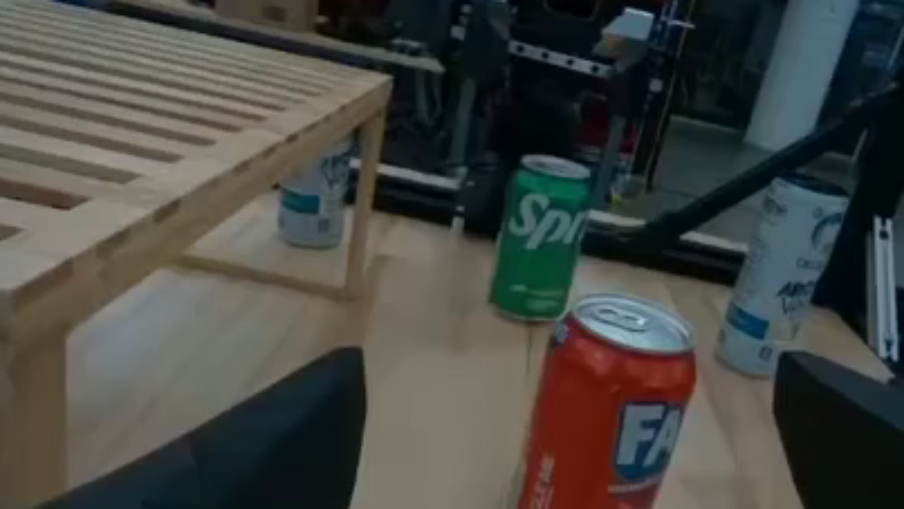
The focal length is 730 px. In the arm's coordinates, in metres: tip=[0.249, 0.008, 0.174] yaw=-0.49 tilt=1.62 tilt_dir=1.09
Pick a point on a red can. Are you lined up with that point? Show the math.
Red can: at (620, 368)
Spot straight below the gripper: below the image
Offset right in the image ≈ 0.043 m
Offset up in the image ≈ 0.164 m
Image right, in the arm's axes = (cos(yaw), sin(yaw)) = (cos(-0.49), sin(-0.49)) = (0.882, -0.471)
Image up, in the arm's axes = (-sin(yaw), cos(yaw)) = (0.471, 0.882)
Move = offset right × image right + offset up × image up = 0.043 × (0.882, -0.471) + 0.164 × (0.471, 0.882) = (0.115, 0.124) m
New position = tip + move = (0.249, 0.008) + (0.115, 0.124) = (0.364, 0.132) m
Distance to move = √(0.115² + 0.124²) = 0.169 m
Lined up (within 0.02 m)? 0.169 ≥ 0.02, so no
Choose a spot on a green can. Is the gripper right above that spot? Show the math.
Green can: at (546, 216)
Spot straight below the gripper: below the image
Offset right in the image ≈ 0.024 m
Offset up in the image ≈ 0.432 m
Image right, in the arm's axes = (cos(yaw), sin(yaw)) = (cos(-0.49), sin(-0.49)) = (0.882, -0.471)
Image up, in the arm's axes = (-sin(yaw), cos(yaw)) = (0.471, 0.882)
Move = offset right × image right + offset up × image up = 0.024 × (0.882, -0.471) + 0.432 × (0.471, 0.882) = (0.225, 0.370) m
New position = tip + move = (0.249, 0.008) + (0.225, 0.370) = (0.474, 0.378) m
Distance to move = √(0.225² + 0.370²) = 0.433 m
Lined up (within 0.02 m)? 0.433 ≥ 0.02, so no
